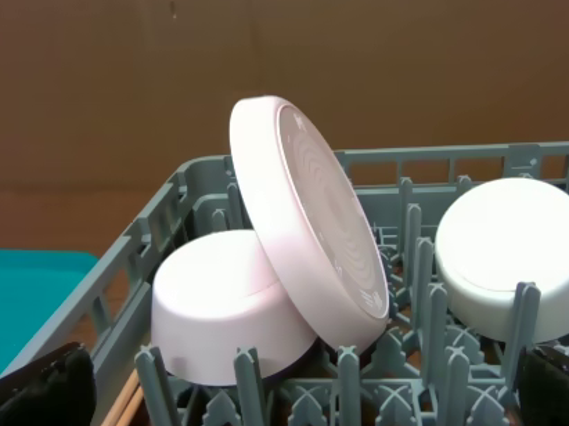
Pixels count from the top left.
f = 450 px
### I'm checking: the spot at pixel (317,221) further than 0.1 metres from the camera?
yes

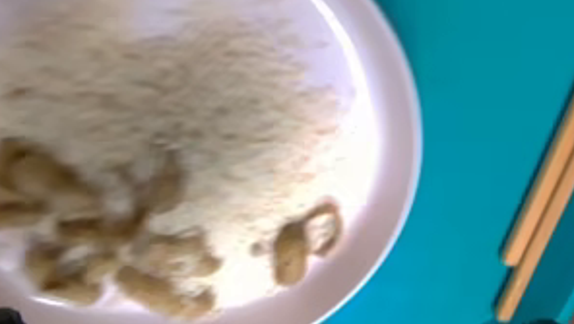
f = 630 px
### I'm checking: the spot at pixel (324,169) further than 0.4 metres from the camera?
no

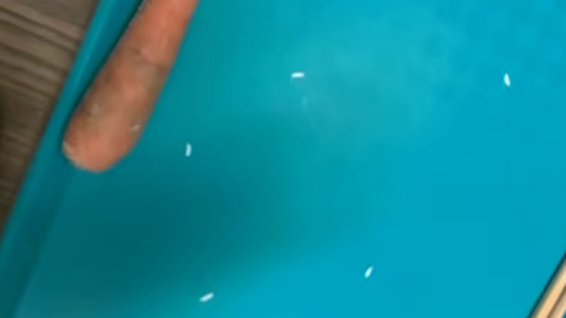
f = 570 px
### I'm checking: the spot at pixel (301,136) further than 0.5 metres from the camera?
no

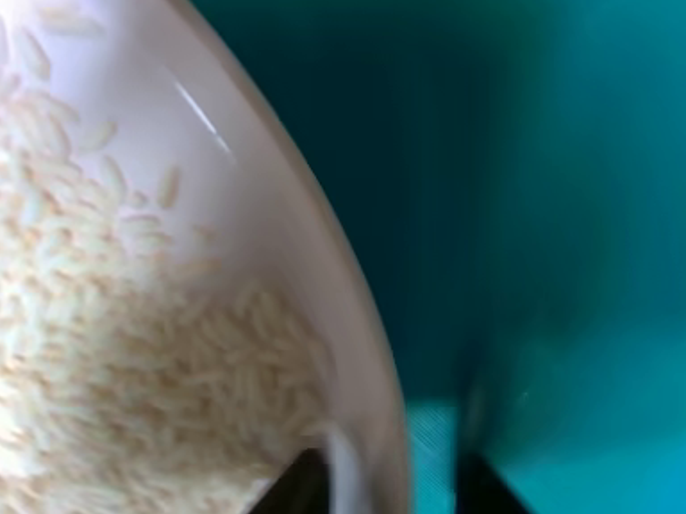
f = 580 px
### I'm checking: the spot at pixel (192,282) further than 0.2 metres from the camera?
no

